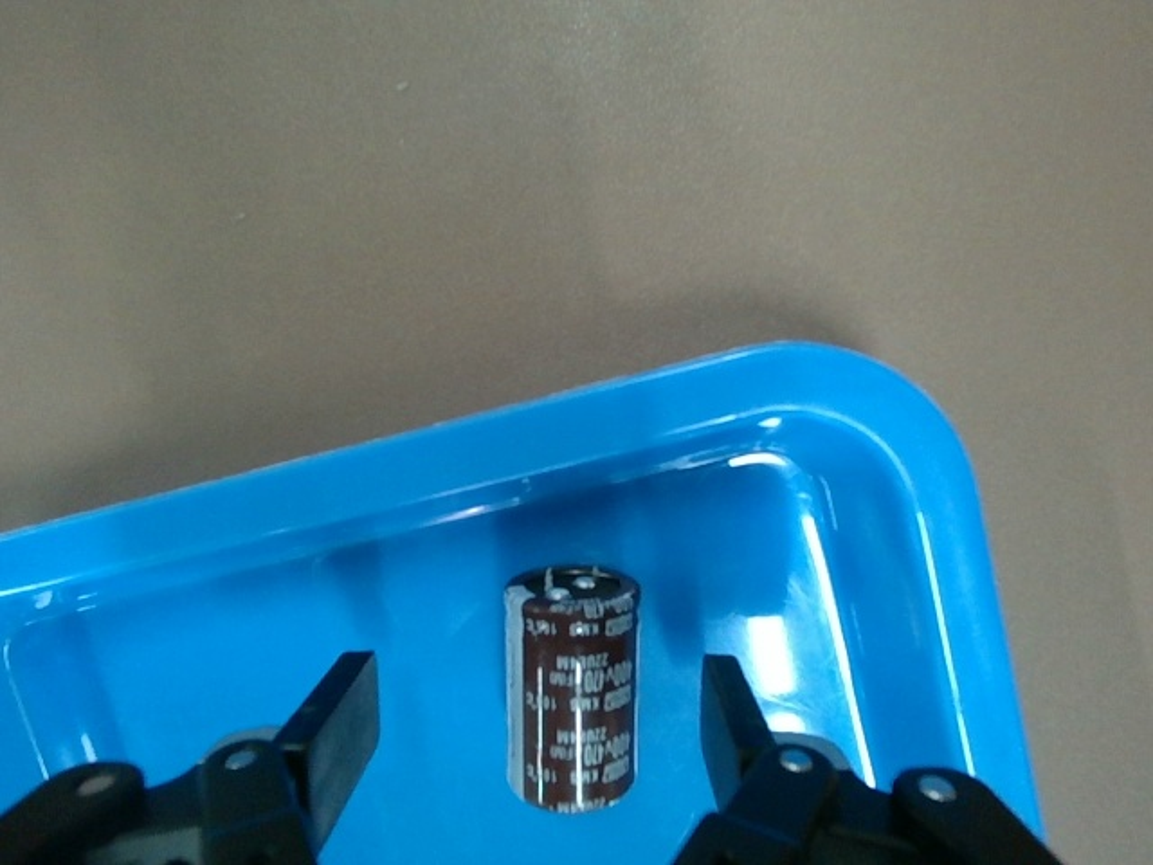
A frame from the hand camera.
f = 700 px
Can I get the width of the dark brown capacitor? Tell me briefly.
About 2.8 centimeters.

Can u tell how long the dark brown capacitor is
Tell me briefly.
around 5.2 centimeters

Tell me how far into the scene the dark brown capacitor sits, measured from the camera. Answer in a sentence.
The dark brown capacitor sits about 14.4 centimeters away.

